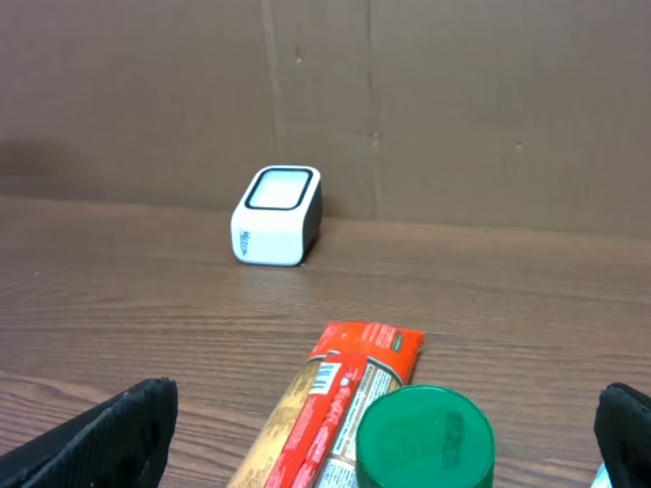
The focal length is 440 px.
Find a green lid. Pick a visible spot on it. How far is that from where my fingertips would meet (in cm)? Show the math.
Where the fingertips would meet: pixel (387, 403), depth ≈ 9.5 cm
Green lid: pixel (423, 438), depth ≈ 20.1 cm
Ahead = object depth − fingertip depth = 20.1 − 9.5 = 10.6 cm
Right of the fingertips ≈ 1.7 cm
Down from the fingertips ≈ 5.5 cm
Straight-line distance = √(ahead² + right² + down²) = √(10.6² + 1.7² + 5.5²) = 12.1 cm
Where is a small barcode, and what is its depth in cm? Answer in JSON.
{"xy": [324, 380], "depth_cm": 29.2}
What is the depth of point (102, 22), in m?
0.627
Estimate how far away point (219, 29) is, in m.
0.589
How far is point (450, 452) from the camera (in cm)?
19.4
